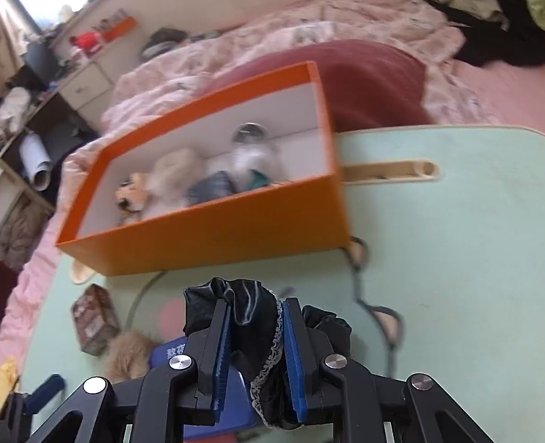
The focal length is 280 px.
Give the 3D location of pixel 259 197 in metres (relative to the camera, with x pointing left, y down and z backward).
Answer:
(0.007, -0.013, -0.149)

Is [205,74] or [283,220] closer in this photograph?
[283,220]

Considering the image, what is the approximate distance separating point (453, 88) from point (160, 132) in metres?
0.57

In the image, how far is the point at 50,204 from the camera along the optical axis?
4.822 feet

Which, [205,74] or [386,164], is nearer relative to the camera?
[386,164]

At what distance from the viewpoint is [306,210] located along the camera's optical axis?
16.0cm

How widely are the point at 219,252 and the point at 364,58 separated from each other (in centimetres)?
24.9

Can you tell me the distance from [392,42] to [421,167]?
1.645 feet

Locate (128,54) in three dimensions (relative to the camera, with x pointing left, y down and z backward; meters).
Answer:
(0.717, -0.861, -1.125)

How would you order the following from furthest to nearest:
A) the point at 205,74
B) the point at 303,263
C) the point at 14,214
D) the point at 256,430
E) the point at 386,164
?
the point at 14,214 > the point at 205,74 > the point at 386,164 > the point at 303,263 > the point at 256,430

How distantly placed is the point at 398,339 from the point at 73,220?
0.938ft

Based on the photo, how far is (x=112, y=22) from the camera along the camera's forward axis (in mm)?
1118

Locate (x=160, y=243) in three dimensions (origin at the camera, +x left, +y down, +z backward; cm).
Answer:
(8.1, 1.5, -19.3)

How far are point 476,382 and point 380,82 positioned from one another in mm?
262

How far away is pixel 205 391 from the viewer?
6.6cm

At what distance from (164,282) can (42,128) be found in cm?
194.0

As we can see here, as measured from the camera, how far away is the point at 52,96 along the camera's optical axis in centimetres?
118.4

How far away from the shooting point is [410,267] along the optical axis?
6.33 inches

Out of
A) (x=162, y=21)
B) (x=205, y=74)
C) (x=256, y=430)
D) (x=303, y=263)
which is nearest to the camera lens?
(x=256, y=430)

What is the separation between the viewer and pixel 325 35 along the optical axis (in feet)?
1.62

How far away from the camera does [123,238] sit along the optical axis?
0.19 m

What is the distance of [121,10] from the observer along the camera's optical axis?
105.4 cm
